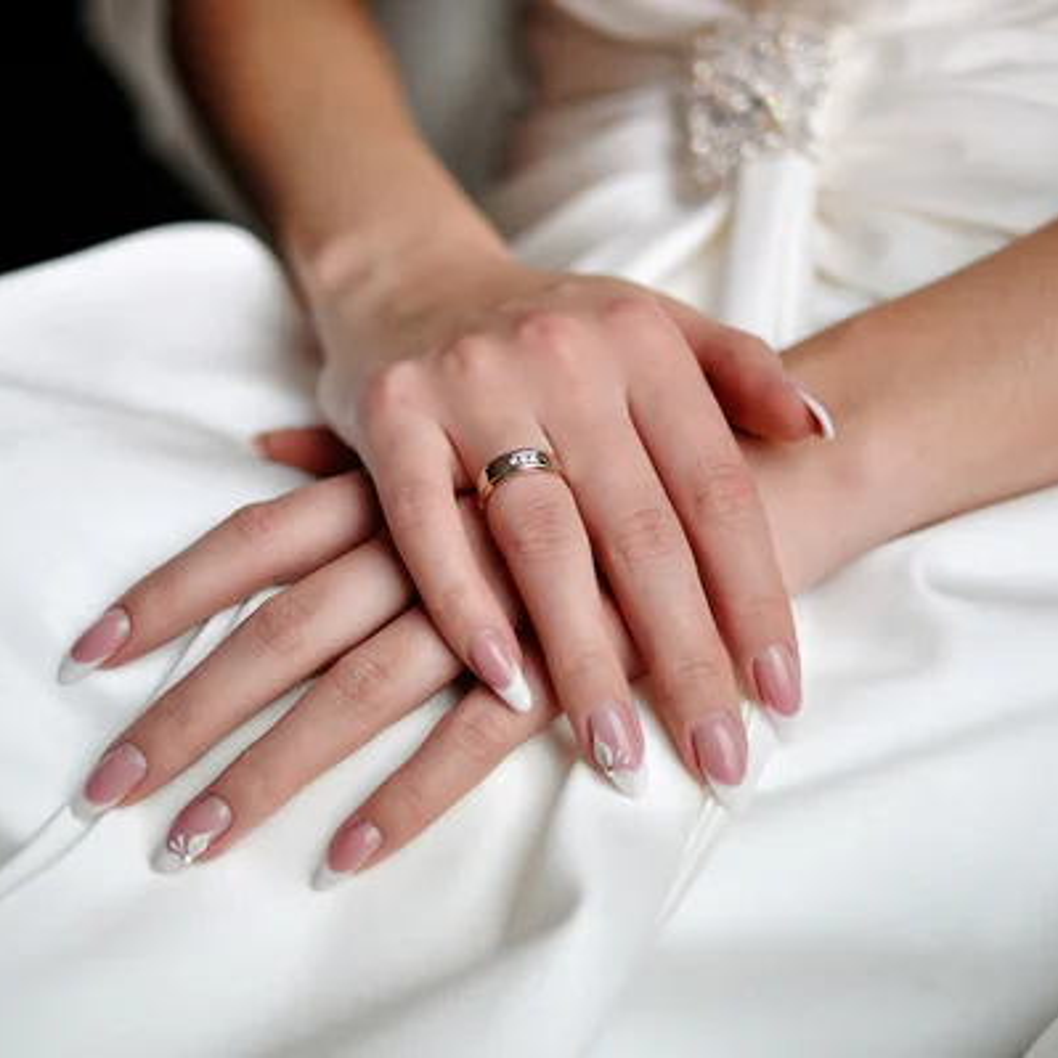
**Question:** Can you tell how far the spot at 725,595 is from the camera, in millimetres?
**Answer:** 513 mm

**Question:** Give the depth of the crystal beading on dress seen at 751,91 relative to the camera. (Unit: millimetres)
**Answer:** 637 mm

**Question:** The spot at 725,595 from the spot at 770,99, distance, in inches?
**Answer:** 7.4 in

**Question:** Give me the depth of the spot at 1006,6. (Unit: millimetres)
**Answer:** 632 mm

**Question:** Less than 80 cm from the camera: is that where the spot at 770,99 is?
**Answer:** yes

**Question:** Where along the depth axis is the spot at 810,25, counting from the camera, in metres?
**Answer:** 0.647 m

